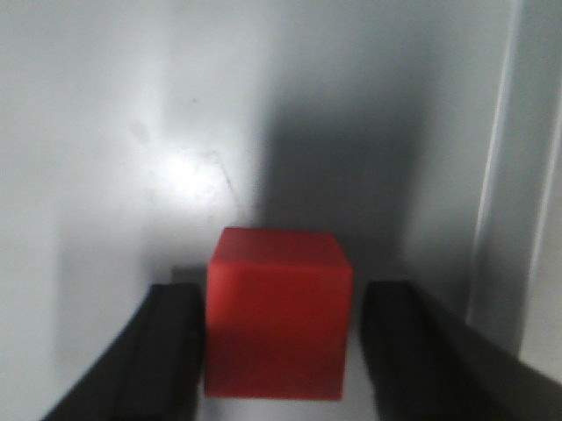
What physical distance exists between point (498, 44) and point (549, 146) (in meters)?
0.034

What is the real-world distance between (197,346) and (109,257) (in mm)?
55

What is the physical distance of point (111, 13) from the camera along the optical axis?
124mm

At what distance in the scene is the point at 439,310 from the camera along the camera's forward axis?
0.097m

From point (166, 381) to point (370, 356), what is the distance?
0.053 meters

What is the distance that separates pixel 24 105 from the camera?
12.9cm

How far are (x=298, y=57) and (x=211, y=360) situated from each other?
86 millimetres

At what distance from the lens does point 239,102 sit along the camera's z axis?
0.428ft

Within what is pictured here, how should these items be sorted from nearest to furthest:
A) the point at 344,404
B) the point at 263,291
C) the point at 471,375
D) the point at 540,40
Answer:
1. the point at 471,375
2. the point at 263,291
3. the point at 540,40
4. the point at 344,404

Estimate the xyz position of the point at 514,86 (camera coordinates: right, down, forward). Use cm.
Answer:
(6.8, -3.2, 12.8)

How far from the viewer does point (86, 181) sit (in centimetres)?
13.5

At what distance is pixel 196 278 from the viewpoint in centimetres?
14.1

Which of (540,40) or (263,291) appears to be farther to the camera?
(540,40)

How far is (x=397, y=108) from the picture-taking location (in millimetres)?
130

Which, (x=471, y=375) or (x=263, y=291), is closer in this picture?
(x=471, y=375)

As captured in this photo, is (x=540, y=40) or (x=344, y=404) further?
(x=344, y=404)

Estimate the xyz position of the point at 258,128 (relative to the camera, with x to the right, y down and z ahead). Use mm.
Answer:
(-7, -21, 132)

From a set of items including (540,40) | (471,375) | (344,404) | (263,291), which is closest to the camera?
(471,375)

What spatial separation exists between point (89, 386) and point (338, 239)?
84 mm

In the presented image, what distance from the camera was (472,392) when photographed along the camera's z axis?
2.75 inches

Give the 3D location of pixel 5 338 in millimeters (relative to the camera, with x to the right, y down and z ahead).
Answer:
(-92, 47, 146)

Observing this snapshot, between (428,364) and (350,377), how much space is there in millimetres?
71

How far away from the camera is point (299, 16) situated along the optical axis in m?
0.125
